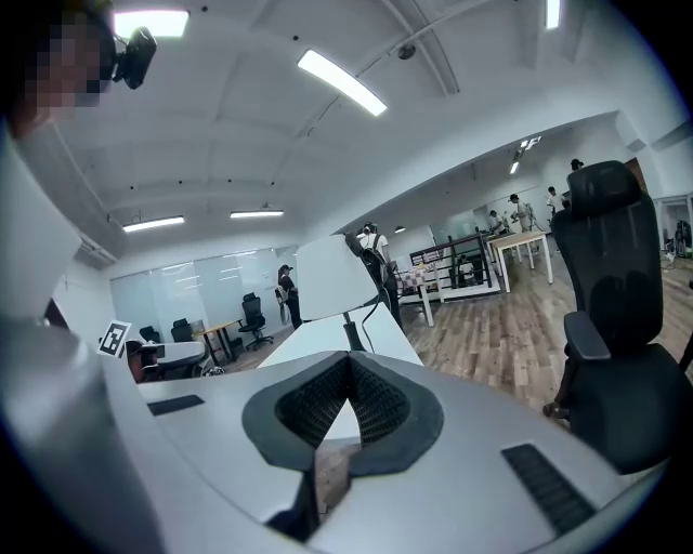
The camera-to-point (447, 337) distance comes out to 1.56 m.
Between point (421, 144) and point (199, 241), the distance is 5.44 m.
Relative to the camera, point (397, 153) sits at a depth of 2.73 m.
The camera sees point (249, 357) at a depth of 2.74 m.
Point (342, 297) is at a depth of 0.34 m.
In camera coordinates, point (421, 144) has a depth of 2.37 m.
